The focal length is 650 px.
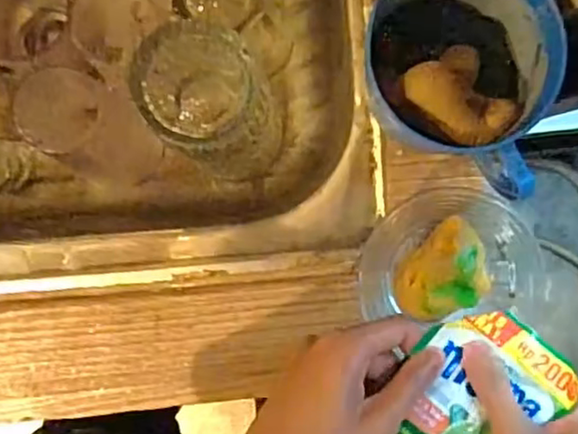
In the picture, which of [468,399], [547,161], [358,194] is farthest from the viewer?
[547,161]

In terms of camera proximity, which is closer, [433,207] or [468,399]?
[468,399]

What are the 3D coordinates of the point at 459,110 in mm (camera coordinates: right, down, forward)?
(98, -61, 365)

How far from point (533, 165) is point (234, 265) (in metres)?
0.969

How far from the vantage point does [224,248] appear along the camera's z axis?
0.473 m

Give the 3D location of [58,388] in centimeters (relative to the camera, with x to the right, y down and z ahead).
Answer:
(-15.3, 11.6, 46.6)

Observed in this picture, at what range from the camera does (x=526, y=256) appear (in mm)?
1304

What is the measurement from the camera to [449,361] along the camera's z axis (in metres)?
0.379

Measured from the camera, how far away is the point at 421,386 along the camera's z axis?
14.28 inches

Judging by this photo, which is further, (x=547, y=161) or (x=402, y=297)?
(x=547, y=161)

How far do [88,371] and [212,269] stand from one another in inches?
4.16

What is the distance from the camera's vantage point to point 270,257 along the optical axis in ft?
1.545

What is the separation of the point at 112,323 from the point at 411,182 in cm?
22.7

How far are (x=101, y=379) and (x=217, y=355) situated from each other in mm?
79

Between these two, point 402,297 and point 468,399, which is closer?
point 468,399

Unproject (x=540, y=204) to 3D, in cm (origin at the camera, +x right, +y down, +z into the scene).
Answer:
(51.6, -2.5, 128.7)

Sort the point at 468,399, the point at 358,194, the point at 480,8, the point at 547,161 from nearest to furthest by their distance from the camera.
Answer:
the point at 468,399, the point at 480,8, the point at 358,194, the point at 547,161

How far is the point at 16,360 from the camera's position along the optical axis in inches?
18.29

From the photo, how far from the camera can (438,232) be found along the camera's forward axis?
443mm

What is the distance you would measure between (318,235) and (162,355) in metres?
0.135

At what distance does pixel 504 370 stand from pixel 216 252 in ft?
0.703

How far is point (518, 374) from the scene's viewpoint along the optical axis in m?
0.368

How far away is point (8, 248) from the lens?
47.6cm
